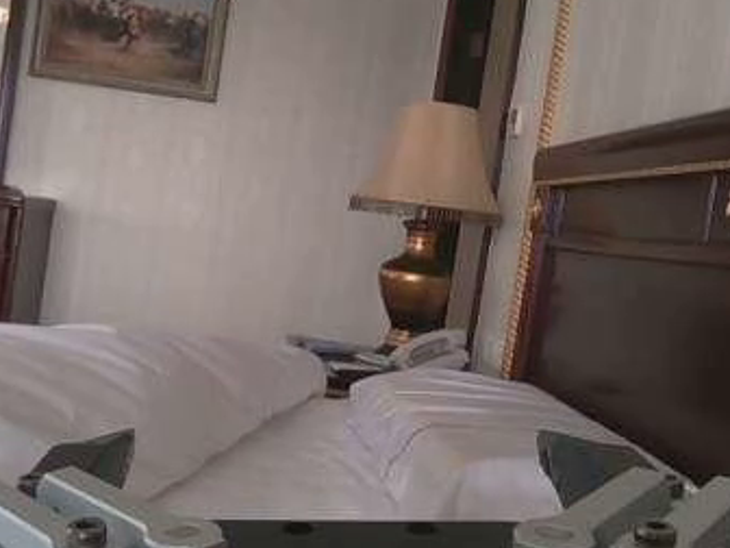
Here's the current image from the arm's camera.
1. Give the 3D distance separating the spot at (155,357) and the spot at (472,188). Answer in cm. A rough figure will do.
142 centimeters
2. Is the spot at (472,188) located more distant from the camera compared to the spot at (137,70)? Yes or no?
no
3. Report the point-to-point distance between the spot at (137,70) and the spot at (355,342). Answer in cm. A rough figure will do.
151 centimeters
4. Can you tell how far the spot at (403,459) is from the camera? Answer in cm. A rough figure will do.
126 centimeters
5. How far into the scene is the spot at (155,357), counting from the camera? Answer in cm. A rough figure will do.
109 centimeters
